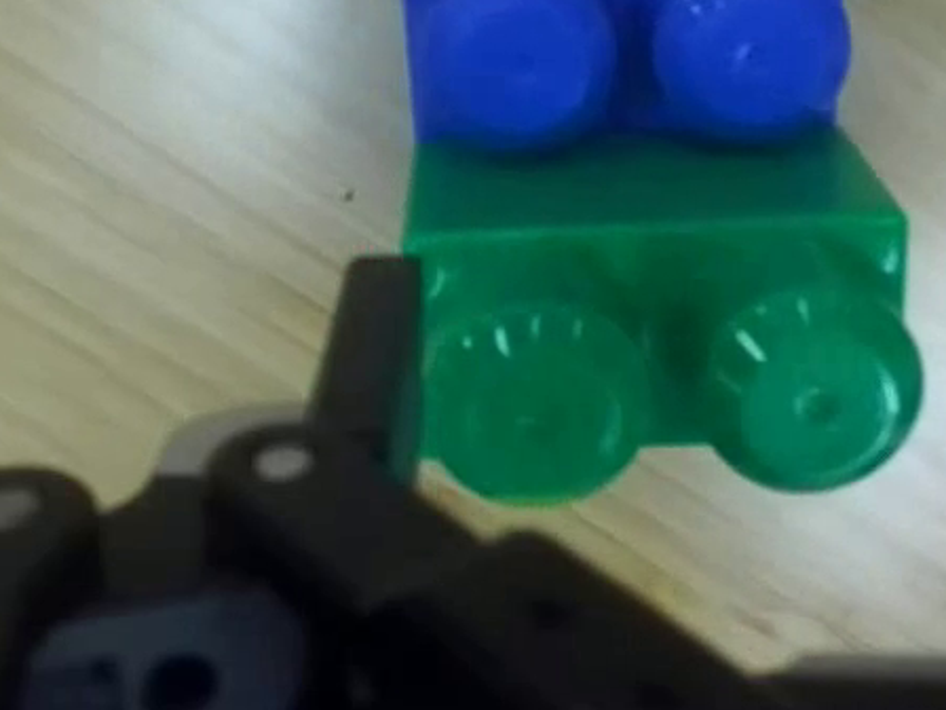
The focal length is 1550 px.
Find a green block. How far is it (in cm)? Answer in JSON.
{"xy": [661, 277], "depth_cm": 18.3}
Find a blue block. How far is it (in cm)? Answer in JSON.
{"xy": [623, 3], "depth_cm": 20.2}
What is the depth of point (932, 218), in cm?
26.7
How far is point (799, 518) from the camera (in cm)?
28.7
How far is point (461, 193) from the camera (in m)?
0.190
